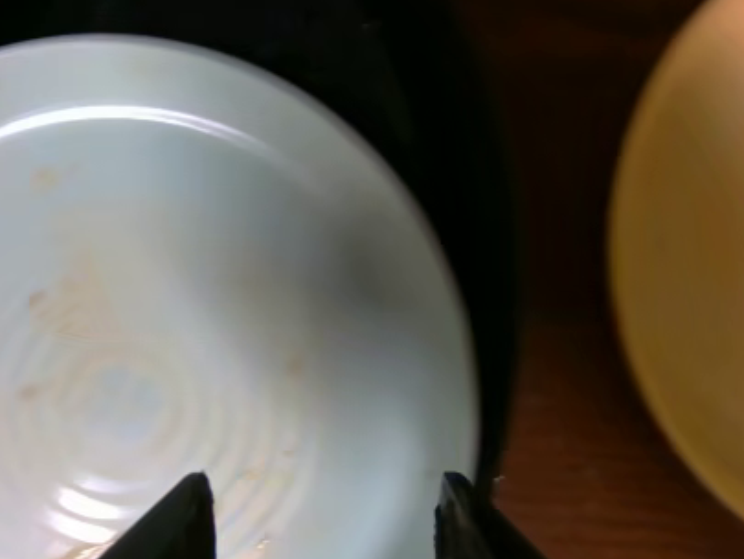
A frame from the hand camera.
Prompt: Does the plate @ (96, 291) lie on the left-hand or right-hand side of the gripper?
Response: left

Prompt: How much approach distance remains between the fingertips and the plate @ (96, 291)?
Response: 8.1 cm

